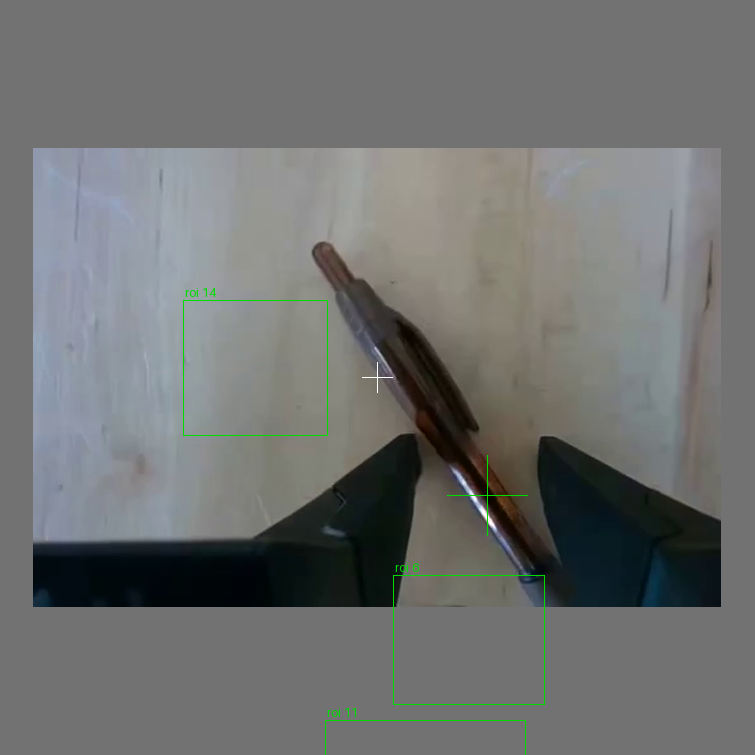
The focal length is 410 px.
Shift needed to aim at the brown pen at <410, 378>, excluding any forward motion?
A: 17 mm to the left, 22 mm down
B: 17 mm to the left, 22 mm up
B
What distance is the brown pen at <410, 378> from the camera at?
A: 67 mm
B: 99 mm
B
